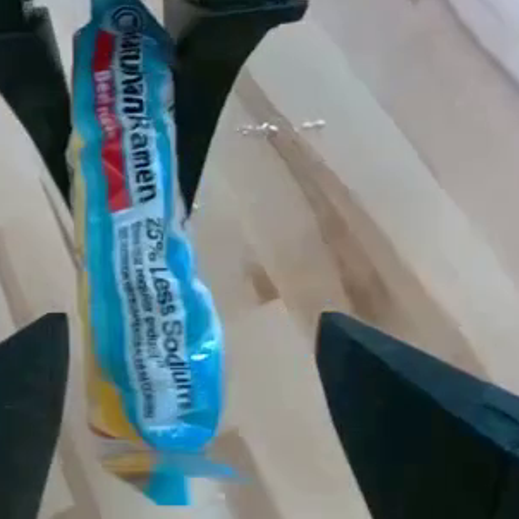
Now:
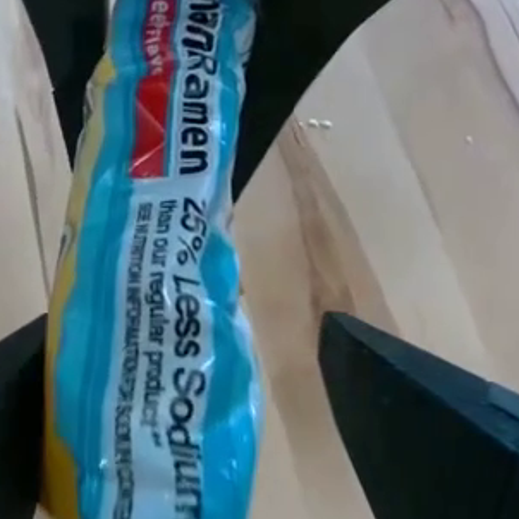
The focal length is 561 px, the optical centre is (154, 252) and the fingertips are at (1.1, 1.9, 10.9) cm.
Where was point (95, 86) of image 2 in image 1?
[72, 154]
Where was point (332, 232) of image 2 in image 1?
[349, 223]
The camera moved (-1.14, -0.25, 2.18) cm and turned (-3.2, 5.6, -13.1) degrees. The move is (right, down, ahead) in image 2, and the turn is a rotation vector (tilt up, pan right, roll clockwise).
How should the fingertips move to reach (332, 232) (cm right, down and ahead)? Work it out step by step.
Same point in image 1: (349, 223)
Lens distortion: small
Without the rotation = (349, 223) rotated by (3.2, -5.6, 13.1) degrees = (295, 231)
Disparity in x = 295 - 332 = -37 px
Pixels from centre = 295 - 154 = 141 px
Depth = (focal length * move right - pixels from centre * move ahead) / disparity = (561 * (-1.14) - 141 * 2.18) / (-37) = (-639.54 - 307.38) / (-37) = -946.92 / (-37) = 25.6 cm
Right of the camera = (x - centre x) * depth / focal length = (332 - 154) * 25.6 / 561 = 8.1 cm
Down from the camera = (y - centre y) * depth / focal length = (232 - 252) * 25.6 / 561 = -0.9 cm
Offset = (right, down, depth) - fingertips = (8.1, -0.9, 25.6) - (1.1, 1.9, 10.9) = (7.0, -2.8, 14.7) cm
If I closed now, would that point be between the fingertips? no
